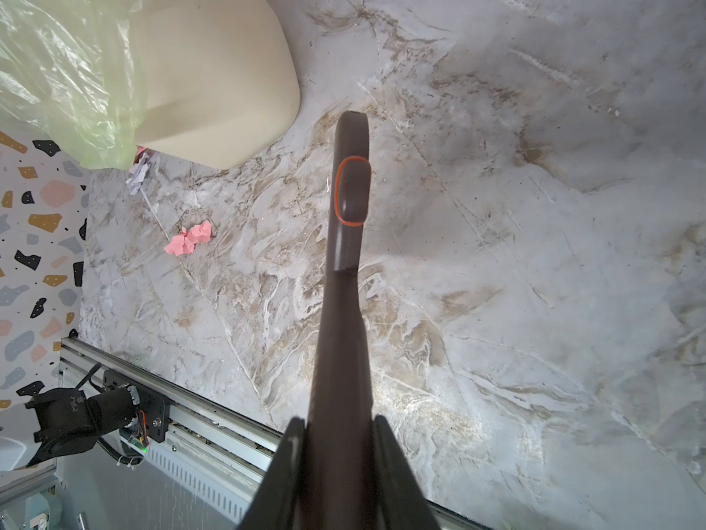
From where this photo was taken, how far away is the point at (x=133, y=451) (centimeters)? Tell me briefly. In camera coordinates, the point at (x=133, y=451) has a depth of 53.1 centimetres.
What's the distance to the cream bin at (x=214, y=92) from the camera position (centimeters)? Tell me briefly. The camera is separated from the cream bin at (x=214, y=92) by 29.1 centimetres.
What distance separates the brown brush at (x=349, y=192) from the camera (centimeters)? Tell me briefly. The brown brush at (x=349, y=192) lies at roughly 13.8 centimetres from the camera.
